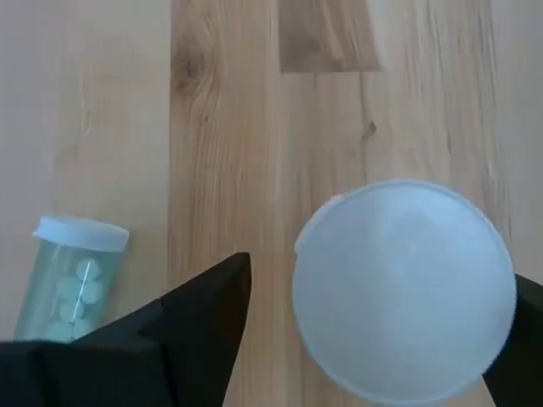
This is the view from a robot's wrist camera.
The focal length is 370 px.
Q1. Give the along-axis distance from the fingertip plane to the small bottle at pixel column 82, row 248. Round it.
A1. Roughly 1 centimetre.

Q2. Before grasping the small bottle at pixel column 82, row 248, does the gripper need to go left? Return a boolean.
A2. True

